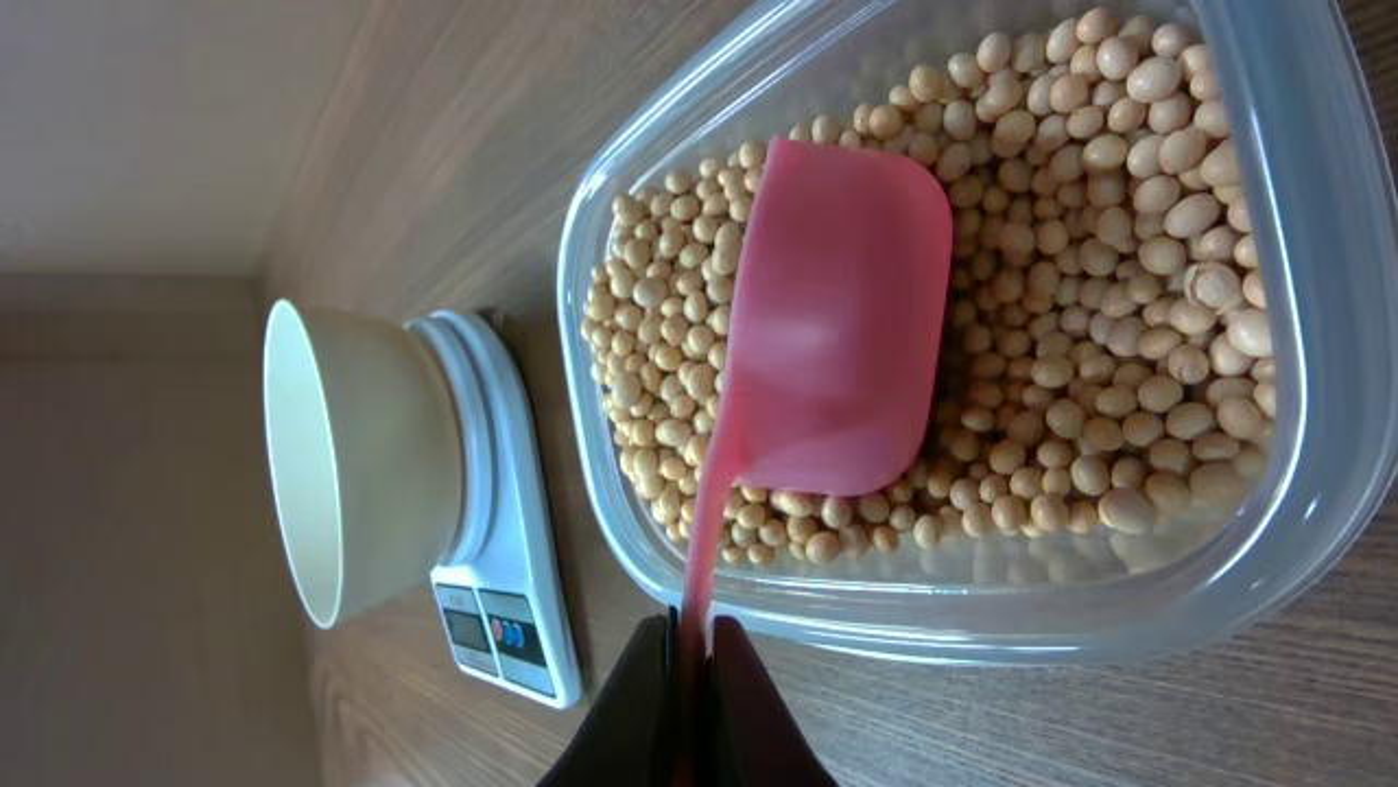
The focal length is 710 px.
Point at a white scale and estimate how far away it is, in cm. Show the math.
Location: (496, 591)
Endpoints: (447, 314), (517, 695)
Size in the image = sqrt((517 - 447)^2 + (695 - 314)^2) = 387 px
Physical size ≈ 21.3 cm
Depth = focal length * physical size / size in the image = 710 * 21.3 / 387 = 39.1 cm
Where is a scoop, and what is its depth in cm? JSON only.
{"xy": [846, 248], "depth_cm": 11.5}
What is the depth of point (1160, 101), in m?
0.113
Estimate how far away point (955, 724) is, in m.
0.195
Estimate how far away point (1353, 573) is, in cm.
12.7
